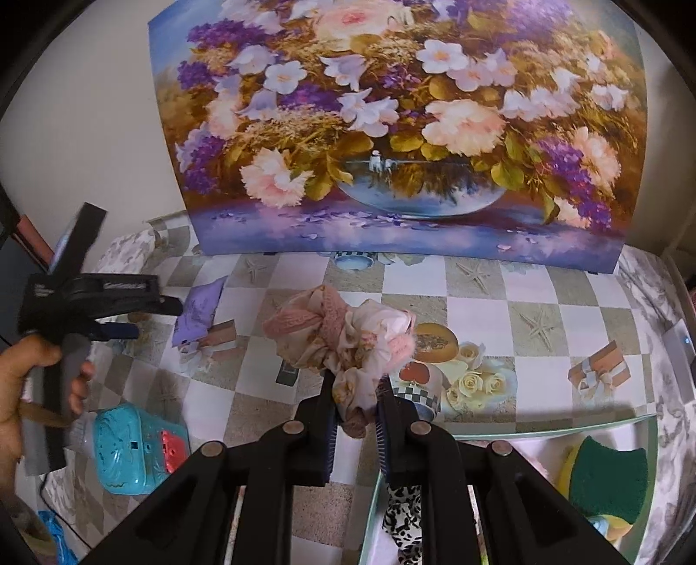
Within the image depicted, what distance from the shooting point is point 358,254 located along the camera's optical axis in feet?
1.006

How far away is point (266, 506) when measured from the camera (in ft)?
0.145

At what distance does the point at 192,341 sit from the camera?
0.923 feet

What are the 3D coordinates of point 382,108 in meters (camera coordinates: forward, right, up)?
(0.193, 0.026, 0.180)

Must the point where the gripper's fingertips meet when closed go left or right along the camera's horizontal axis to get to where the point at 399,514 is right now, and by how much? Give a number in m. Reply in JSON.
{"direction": "right", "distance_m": 0.028}

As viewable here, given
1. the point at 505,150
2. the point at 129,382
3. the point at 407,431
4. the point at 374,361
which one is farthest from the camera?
the point at 129,382

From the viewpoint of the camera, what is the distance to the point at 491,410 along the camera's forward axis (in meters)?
0.193

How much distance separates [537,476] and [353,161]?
0.268 metres

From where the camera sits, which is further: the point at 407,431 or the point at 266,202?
the point at 266,202

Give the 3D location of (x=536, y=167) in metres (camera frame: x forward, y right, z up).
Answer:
(0.191, 0.180, 0.136)

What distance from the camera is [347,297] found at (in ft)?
0.911

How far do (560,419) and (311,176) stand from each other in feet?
1.120

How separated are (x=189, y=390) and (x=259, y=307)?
127 mm

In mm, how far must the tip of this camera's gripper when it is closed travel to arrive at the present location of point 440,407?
115

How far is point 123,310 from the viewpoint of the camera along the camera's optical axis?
0.519 feet

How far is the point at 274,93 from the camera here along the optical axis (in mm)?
193

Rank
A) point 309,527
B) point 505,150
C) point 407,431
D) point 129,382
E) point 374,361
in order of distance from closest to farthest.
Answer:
point 407,431
point 374,361
point 309,527
point 505,150
point 129,382

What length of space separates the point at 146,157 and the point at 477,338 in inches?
23.27

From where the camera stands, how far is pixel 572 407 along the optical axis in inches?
6.83

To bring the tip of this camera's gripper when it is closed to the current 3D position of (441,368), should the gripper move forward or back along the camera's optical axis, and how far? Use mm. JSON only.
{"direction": "forward", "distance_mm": 93}

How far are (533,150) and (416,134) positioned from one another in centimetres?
11.9

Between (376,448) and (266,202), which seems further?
(266,202)

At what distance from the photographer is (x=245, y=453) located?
0.066 m

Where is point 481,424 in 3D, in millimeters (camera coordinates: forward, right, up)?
(189, 108, -99)

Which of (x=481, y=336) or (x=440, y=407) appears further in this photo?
(x=481, y=336)

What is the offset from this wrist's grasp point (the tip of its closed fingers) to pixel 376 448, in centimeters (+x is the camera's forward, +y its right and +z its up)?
(6.7, 1.8, -8.0)

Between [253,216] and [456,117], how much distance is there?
9.83 inches
